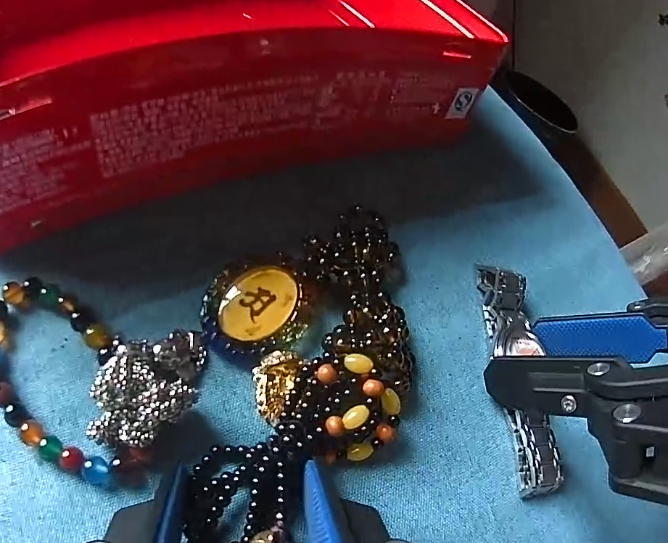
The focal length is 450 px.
hey which is further back, the open red tin at column 208, row 151 or the silver charm at column 143, row 390
Tell me briefly. The open red tin is further away.
Checking: how far is point column 575, row 215 from my camera right now, in centimetres? Tell me briefly. Its depth is about 23.3 cm.
So how far away from us is point column 79, row 202 in this picture, in centimetres? Tell me briefly. 13.8 cm.
Order the watch at column 538, row 456 and point column 399, row 186 by distance to the camera: which is closest? Tell me briefly. the watch at column 538, row 456
Looking at this photo, what's the depth of the yellow pendant at column 259, row 307, in centimetres? Tell me briefly. That's 13.9 cm.
Say the depth of point column 258, row 167. (Unit: centimetres) Tell me briefly. It's roughly 17.6 cm from the lens.
Of point column 616, row 239 and point column 172, row 424, which lies nearer to the camera? Tell me briefly. Point column 172, row 424, it seems.
